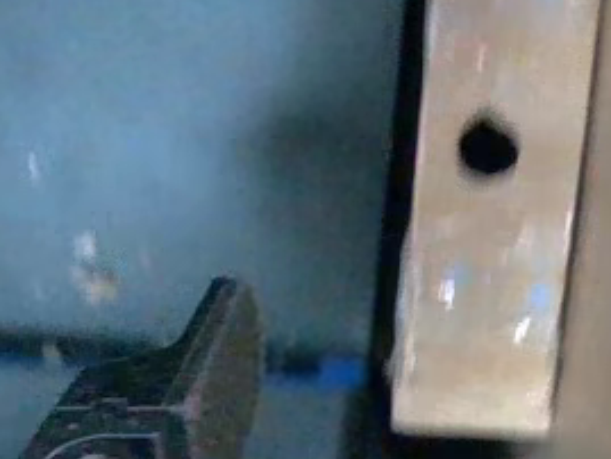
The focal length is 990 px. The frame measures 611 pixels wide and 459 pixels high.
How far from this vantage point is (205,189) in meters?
0.31

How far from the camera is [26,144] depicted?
308mm

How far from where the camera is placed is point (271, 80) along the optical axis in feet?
0.99

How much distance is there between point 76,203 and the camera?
310 millimetres

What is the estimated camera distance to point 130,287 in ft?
1.03

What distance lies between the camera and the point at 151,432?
0.387ft

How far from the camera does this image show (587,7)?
0.28 meters
